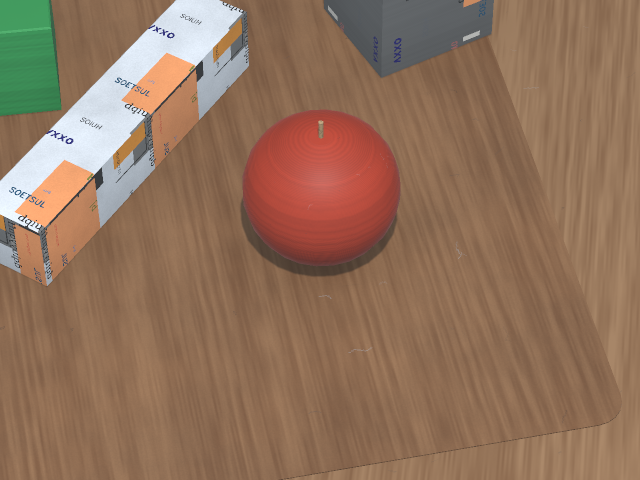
distance from camera to pixel column 578, row 359 = 1128mm.
pixel column 252, row 189 depth estimate = 1135mm.
pixel column 301, row 167 depth (from camera) = 1119mm.
pixel column 131, row 90 depth value = 1196mm.
pixel column 121, row 188 depth from viewpoint = 1190mm.
